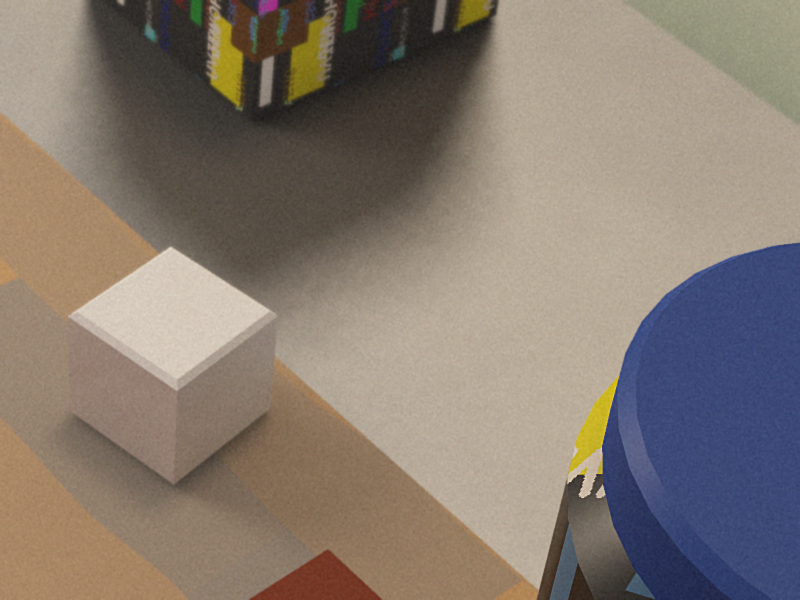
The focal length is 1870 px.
Question: Which one is less deep in the scene, the point at (590, 554) or the block at (171, 363)?
[A] the block at (171, 363)
[B] the point at (590, 554)
Answer: B

Question: Which one is less deep in the scene, the point at (713, 476) or the point at (181, 222)?
[A] the point at (181, 222)
[B] the point at (713, 476)
Answer: B

Question: Which one is less deep in the scene, the point at (750, 561) or the point at (212, 353)?
[A] the point at (750, 561)
[B] the point at (212, 353)
Answer: A

Question: Which one is less deep in the scene, the point at (281, 101) or the point at (485, 520)?
[A] the point at (281, 101)
[B] the point at (485, 520)
Answer: B

Question: What is the true 3D distance from the block at (171, 363) to the point at (485, 520)?
[A] 7.8 cm
[B] 3.8 cm
[C] 1.8 cm
Answer: A

